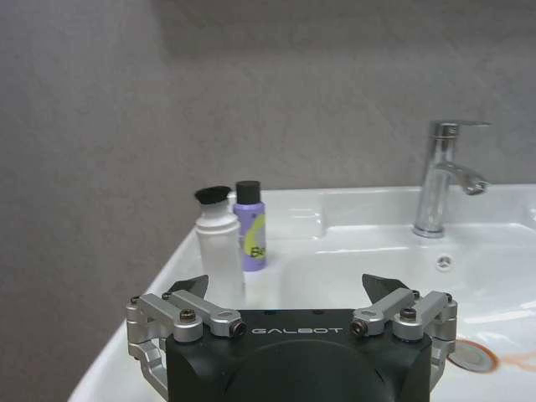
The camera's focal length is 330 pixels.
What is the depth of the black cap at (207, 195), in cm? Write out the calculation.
Physical size ≈ 2.7 cm
Endpoints: (196, 197), (228, 193)
Apparent size = √((228 - 196)² + (197 - 193)²) = 32 px
Distance from the camera = focal length × physical size / apparent size = 330 × 2.7 / 32 = 27.8 cm
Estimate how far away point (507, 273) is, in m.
0.510
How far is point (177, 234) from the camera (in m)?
0.647
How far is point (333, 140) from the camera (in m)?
0.591
